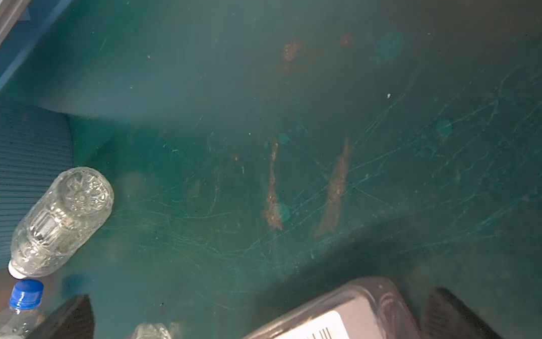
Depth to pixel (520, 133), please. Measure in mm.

The camera is 161 millimeters from pixel (520, 133).

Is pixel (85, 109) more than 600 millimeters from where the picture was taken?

no

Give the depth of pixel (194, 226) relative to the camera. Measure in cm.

It's 28.0 centimeters away.

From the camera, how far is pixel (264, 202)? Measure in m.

It's roughly 0.240 meters from the lens.

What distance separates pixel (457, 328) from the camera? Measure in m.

Looks like 0.088 meters.

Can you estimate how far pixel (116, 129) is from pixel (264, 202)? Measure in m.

It comes to 0.221 meters.

